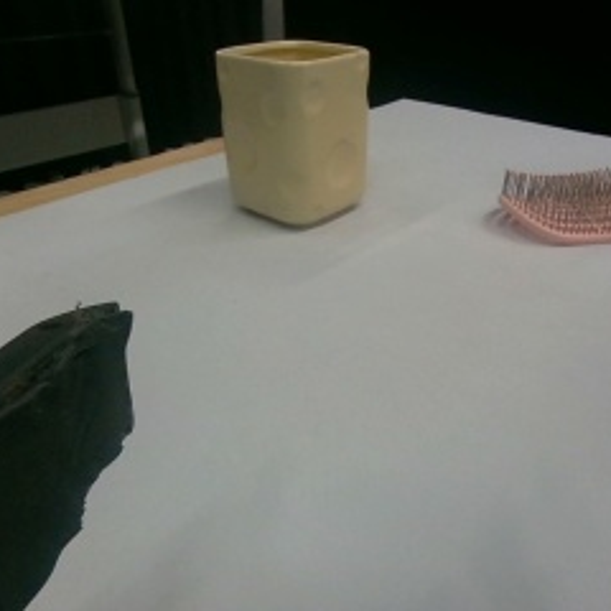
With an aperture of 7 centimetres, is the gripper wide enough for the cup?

Nope

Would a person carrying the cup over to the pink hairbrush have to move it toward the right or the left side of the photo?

Right

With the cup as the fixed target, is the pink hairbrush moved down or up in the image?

Up

